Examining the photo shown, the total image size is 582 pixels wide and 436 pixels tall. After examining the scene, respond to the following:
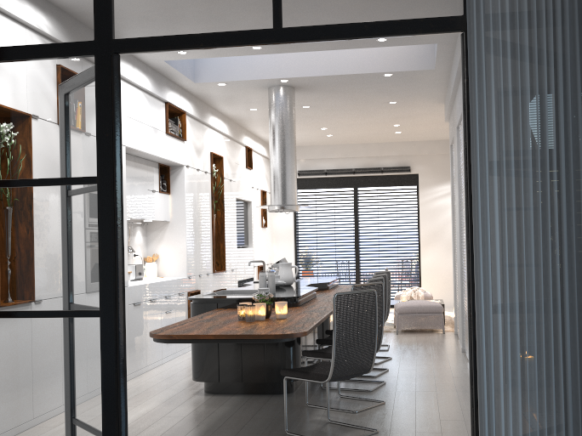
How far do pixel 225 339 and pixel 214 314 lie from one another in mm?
1420

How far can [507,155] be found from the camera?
2428mm

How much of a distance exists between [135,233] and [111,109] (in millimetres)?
6647

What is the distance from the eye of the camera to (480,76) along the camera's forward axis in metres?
2.45

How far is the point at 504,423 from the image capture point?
239 centimetres

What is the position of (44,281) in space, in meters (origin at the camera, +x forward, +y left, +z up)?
(2.94, 0.96, -0.25)

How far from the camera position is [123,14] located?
2.92m

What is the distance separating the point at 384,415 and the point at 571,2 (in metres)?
4.08

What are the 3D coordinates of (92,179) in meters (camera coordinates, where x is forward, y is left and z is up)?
(2.91, 0.76, 0.15)

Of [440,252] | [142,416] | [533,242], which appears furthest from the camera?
[440,252]

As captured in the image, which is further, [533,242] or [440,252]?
[440,252]

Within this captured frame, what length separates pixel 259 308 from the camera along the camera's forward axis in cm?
550

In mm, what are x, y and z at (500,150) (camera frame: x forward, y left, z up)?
(2421, -674, 219)

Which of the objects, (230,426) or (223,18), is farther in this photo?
(230,426)

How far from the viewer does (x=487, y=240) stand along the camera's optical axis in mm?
2404

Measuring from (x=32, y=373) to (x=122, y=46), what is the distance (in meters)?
1.31

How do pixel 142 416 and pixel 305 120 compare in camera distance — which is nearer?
pixel 142 416

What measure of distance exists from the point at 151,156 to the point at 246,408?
3618mm

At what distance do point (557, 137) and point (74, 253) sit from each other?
1811 mm

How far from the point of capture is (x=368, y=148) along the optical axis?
15.2m

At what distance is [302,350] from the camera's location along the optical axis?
6.80m

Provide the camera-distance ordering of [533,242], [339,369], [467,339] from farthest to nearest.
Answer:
1. [467,339]
2. [339,369]
3. [533,242]

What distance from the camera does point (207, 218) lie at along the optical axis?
421 inches
